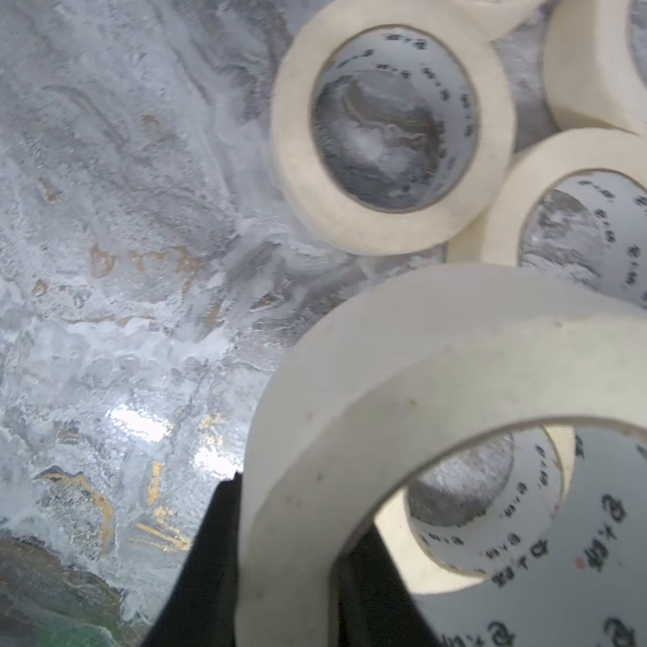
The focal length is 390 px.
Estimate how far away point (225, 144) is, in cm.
20.7
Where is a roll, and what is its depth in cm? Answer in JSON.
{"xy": [393, 111], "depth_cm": 21.5}
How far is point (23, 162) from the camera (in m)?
0.199
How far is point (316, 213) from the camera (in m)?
0.176
